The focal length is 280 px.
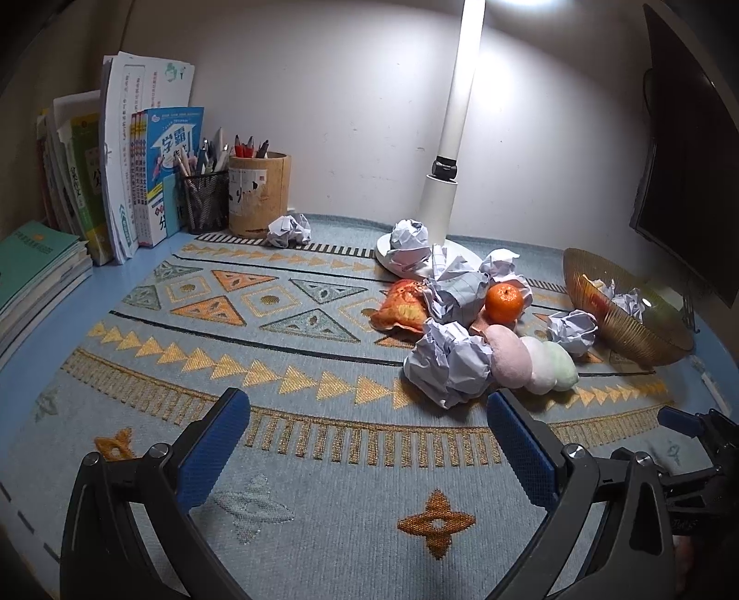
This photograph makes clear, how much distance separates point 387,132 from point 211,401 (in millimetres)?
421

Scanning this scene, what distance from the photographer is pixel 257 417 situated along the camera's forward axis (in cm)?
16.4

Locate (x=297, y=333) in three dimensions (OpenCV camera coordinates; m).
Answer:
(-0.058, 0.022, 0.237)

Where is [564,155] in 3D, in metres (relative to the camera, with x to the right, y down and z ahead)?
(0.353, -0.273, 0.360)

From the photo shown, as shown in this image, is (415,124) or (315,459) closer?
(315,459)

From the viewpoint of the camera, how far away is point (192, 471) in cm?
6.1

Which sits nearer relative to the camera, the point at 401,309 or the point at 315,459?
the point at 315,459

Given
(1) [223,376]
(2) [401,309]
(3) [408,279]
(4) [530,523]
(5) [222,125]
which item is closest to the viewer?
(4) [530,523]

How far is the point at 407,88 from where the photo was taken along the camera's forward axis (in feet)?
1.100

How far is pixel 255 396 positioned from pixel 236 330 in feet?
0.241

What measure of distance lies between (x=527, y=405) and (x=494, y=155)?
1.270 feet

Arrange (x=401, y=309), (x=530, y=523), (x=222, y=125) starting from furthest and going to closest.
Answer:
(x=222, y=125)
(x=401, y=309)
(x=530, y=523)

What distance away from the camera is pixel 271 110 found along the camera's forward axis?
0.359 metres

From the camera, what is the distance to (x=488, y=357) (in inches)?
6.74

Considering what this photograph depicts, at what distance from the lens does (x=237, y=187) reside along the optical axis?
0.344m

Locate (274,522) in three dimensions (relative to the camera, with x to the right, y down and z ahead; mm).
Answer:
(-48, 111, 111)

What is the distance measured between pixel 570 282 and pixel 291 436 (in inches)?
14.57

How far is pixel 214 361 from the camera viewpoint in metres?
0.195

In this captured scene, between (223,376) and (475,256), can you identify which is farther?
(475,256)

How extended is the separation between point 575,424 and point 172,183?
1.933ft

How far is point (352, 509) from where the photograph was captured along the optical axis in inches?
4.90

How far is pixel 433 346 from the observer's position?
0.183 m

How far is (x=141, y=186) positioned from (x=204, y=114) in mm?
186
